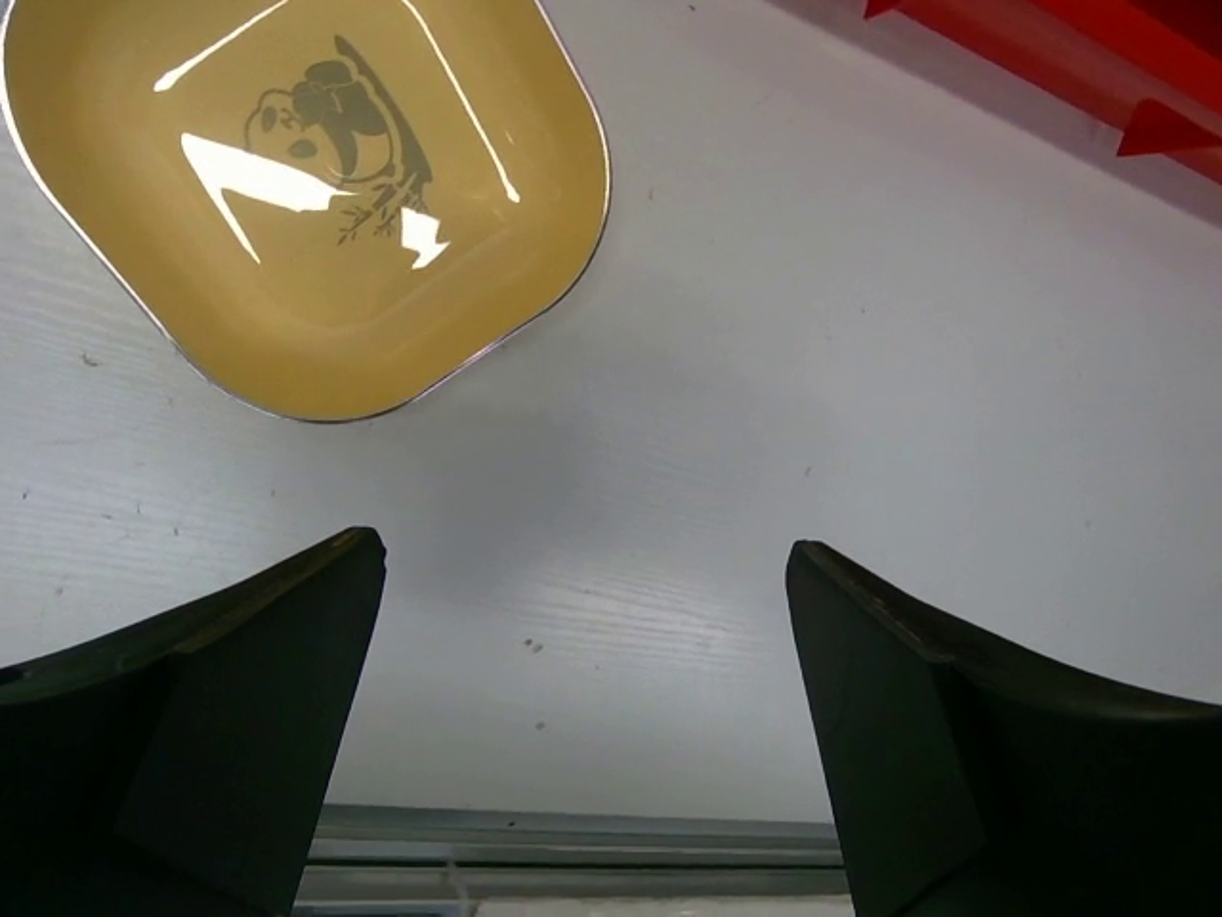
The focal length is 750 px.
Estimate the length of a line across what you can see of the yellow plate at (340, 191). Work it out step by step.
Real size ~ 14.9 cm
Edge pixels: (62, 210), (606, 210)
Apparent size = 606 - 62 = 544 px
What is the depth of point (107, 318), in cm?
23.2
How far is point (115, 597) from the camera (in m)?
0.256
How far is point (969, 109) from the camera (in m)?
0.306
